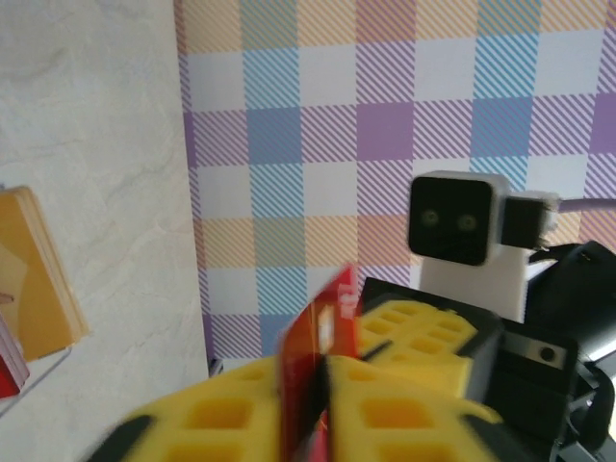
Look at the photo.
**Question:** I'm checking: the card at pixel (323,321) further than 5.7 cm from the camera?
A. No B. Yes
**Answer:** B

**Question:** what is distance of the spot at pixel (450,258) to the camera
A. 10.6 cm B. 18.2 cm C. 6.1 cm
**Answer:** B

**Question:** How far is the spot at pixel (535,385) from me, looking through this camera?
A. 15.7 cm B. 10.9 cm C. 22.6 cm D. 7.5 cm
**Answer:** A

